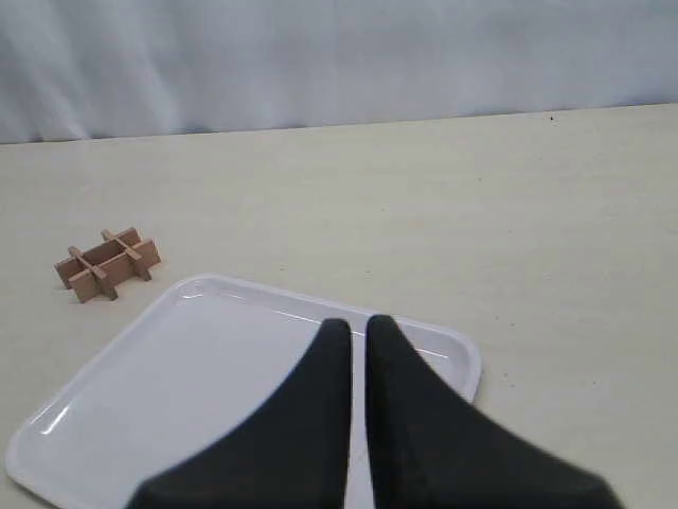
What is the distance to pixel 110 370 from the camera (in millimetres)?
376

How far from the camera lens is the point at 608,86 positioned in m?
0.620

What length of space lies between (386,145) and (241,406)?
391mm

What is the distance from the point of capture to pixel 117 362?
383 mm

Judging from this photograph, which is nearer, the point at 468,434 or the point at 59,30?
the point at 468,434

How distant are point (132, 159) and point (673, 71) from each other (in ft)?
2.180

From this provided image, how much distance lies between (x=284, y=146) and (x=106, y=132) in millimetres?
285

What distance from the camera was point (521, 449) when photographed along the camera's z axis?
0.211 ft

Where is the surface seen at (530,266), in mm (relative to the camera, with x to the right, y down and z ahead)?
(153, 27, 417)

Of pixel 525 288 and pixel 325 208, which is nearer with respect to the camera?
pixel 525 288

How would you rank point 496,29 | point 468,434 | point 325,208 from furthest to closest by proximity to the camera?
point 496,29
point 325,208
point 468,434

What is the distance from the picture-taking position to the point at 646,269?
39.8 centimetres

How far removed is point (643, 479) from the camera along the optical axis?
0.269 meters

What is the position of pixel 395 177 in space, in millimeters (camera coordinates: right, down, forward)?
(63, -60, 567)

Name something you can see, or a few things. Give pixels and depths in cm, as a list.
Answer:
- tray (191, 371): 36.6 cm
- puzzle (107, 262): 45.5 cm

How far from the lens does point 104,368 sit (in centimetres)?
37.8

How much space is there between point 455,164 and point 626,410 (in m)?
0.327

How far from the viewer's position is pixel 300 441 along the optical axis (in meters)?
0.067
